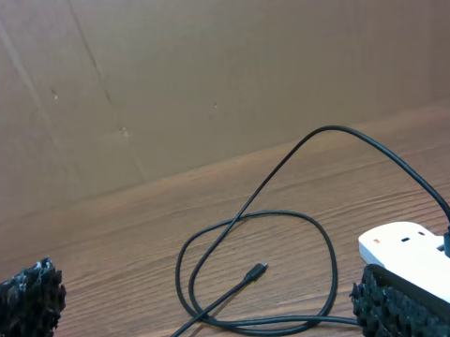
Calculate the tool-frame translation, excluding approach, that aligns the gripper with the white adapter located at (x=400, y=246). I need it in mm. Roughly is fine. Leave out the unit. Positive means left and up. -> (-175, -115)
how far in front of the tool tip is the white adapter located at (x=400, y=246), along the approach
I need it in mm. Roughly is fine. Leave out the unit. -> 157
